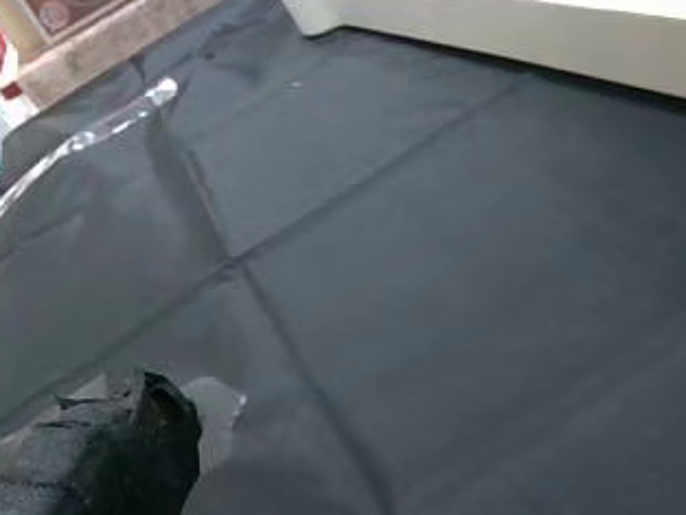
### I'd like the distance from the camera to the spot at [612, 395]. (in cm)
22.9cm

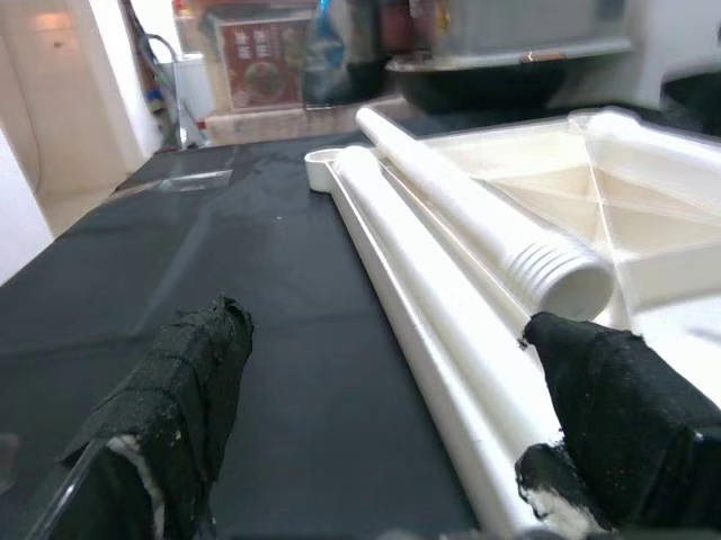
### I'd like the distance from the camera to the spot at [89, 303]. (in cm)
34.0cm

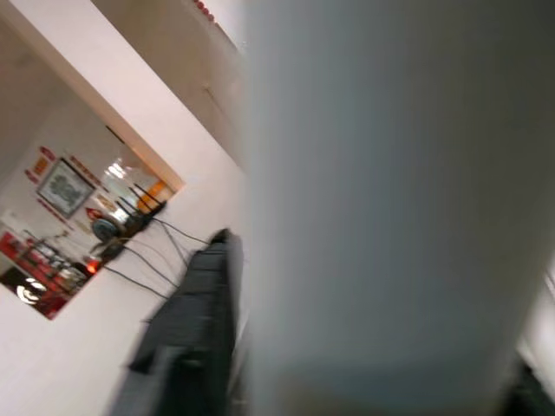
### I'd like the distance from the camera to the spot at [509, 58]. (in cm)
4.5cm

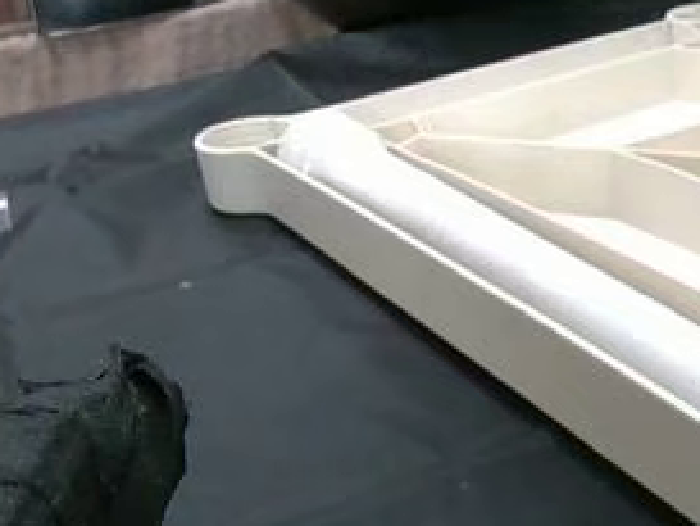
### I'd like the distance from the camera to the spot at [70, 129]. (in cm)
74.0cm

